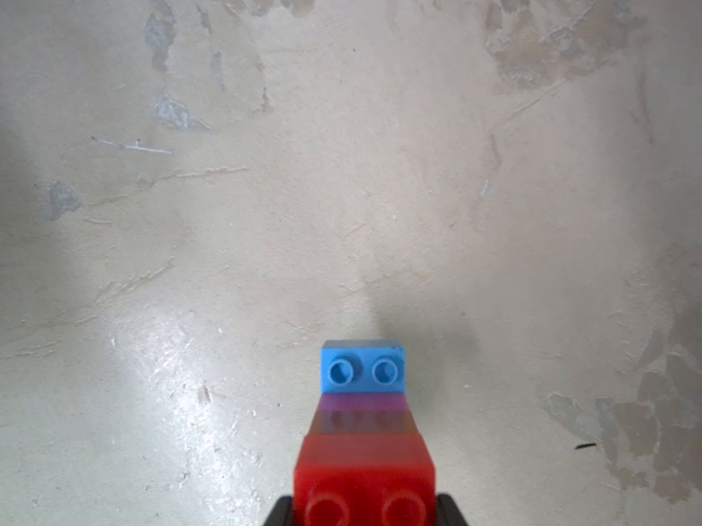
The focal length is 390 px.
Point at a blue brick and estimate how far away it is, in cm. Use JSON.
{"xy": [363, 366], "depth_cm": 14.0}
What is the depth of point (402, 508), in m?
0.084
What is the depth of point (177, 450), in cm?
20.6
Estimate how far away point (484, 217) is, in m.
0.204
